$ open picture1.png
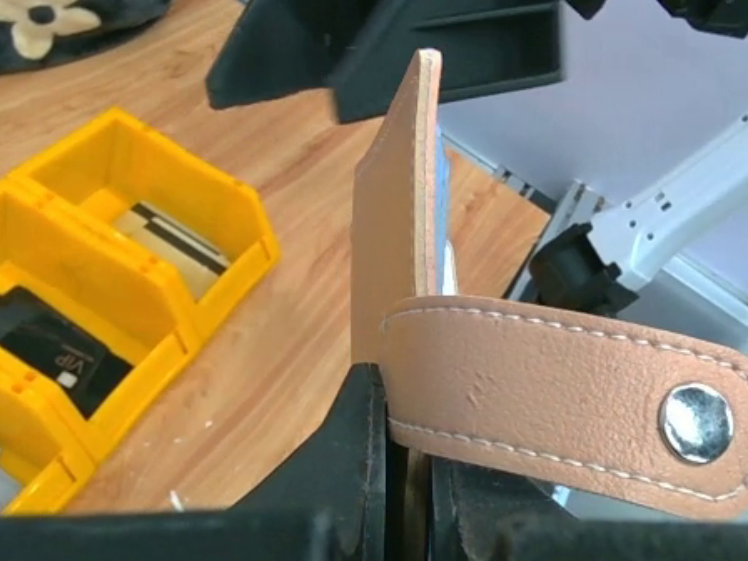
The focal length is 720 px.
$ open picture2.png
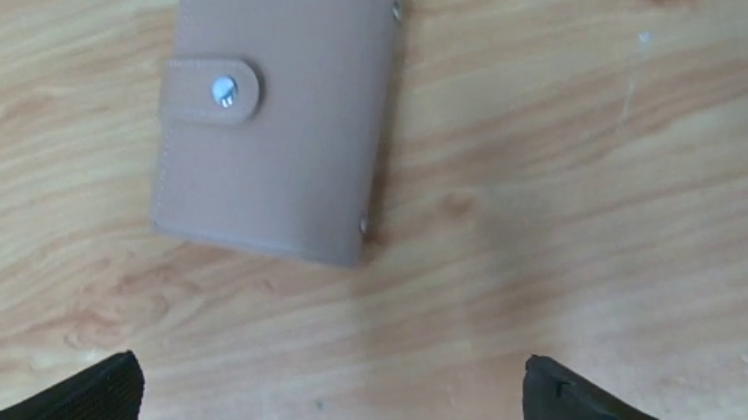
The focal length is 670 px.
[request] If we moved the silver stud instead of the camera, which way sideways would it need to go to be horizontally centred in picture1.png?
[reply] left
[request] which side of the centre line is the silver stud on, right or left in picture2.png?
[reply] left
